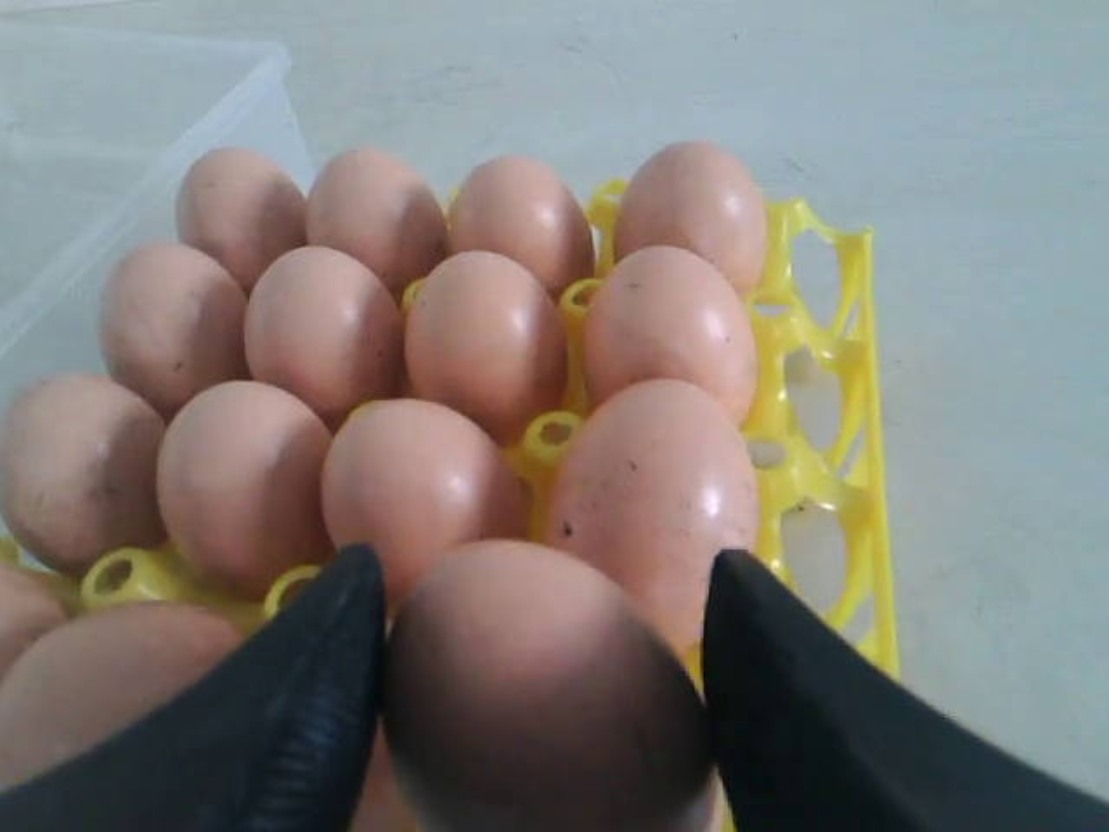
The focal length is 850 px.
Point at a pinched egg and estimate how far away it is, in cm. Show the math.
Position in the image: (539, 694)
Endpoints: (387, 686), (692, 686)
Size in pixels = 692 - 387 = 305 px
Actual size ~ 3.7 cm
Depth = focal length * actual size / size in pixels = 850 * 3.7 / 305 = 10.3 cm
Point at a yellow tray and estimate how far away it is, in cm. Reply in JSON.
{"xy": [849, 347], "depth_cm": 23.8}
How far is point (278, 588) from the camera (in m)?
0.195
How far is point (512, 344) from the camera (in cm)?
21.7
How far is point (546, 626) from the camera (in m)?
0.098
